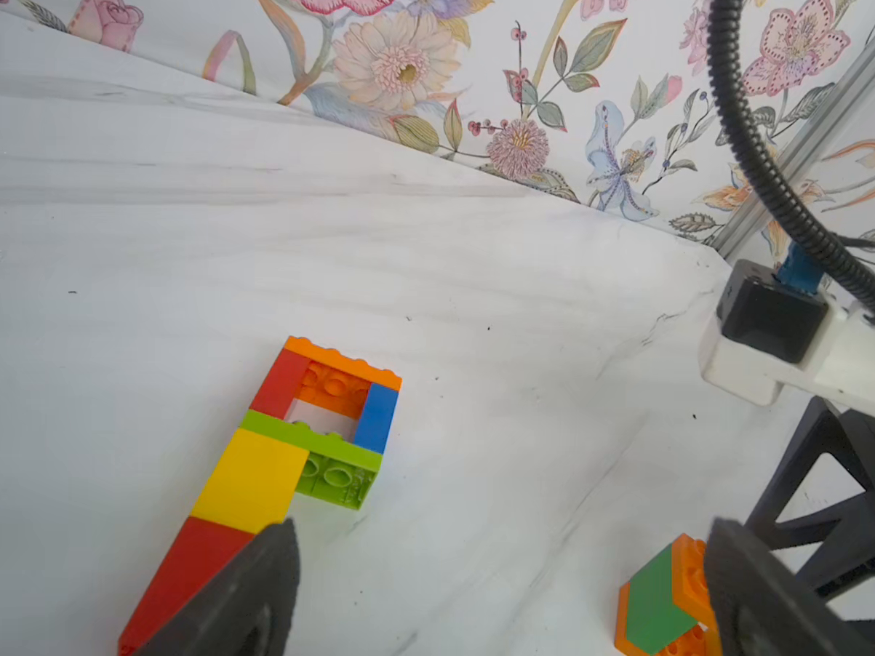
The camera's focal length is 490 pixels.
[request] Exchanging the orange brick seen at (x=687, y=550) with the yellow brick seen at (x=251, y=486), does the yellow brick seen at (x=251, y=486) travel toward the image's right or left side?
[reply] right
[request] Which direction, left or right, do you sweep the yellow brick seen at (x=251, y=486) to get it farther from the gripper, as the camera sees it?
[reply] left
